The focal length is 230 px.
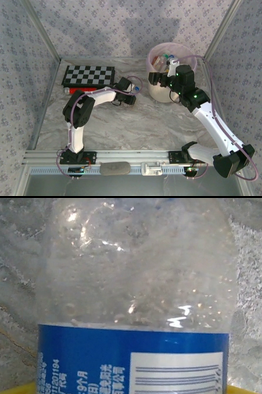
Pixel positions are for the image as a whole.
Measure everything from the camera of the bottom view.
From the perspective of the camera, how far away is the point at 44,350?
0.061m

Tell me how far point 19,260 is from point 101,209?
0.131 ft

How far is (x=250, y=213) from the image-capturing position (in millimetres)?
119

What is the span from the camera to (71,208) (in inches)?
3.75

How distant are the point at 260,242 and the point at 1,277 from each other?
0.402 feet

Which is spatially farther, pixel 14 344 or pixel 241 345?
pixel 241 345

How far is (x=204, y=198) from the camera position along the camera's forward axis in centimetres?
11.1

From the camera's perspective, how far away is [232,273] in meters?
0.115

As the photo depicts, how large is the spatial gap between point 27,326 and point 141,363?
0.208 feet

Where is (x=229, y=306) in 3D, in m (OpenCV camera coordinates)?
(0.047, 0.005, 0.113)

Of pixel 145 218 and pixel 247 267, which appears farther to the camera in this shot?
pixel 247 267

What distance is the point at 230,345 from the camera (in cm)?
11.4

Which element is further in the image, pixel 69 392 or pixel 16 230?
pixel 16 230

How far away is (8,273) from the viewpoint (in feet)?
0.308

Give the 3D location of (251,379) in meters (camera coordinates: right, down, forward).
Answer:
(0.059, 0.042, 0.116)

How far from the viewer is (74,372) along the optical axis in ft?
0.177

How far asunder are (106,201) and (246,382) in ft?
0.349
